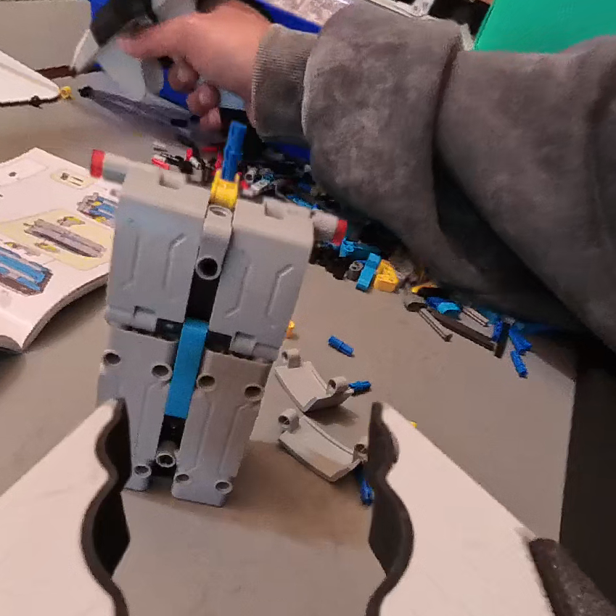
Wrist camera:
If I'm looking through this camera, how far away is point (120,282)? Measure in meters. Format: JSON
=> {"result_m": 0.176}
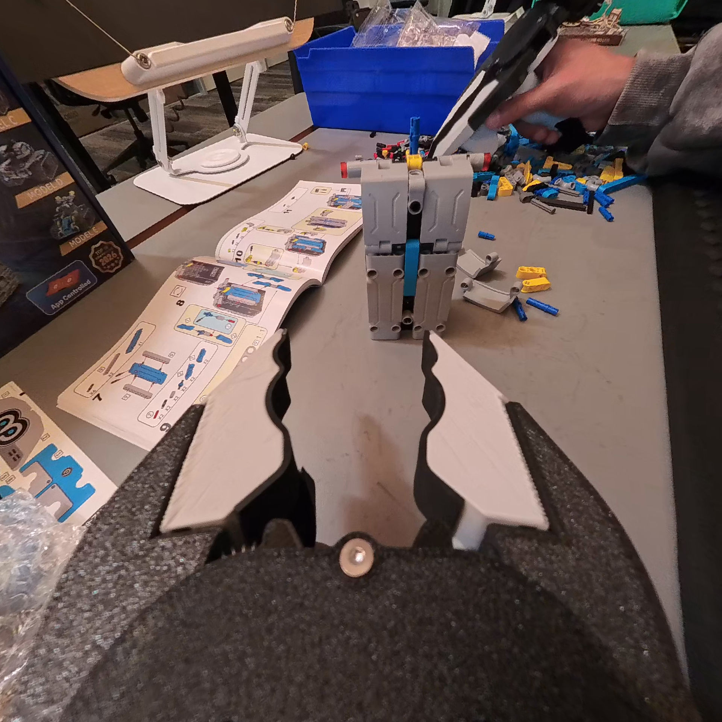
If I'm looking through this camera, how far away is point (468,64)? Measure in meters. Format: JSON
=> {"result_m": 0.395}
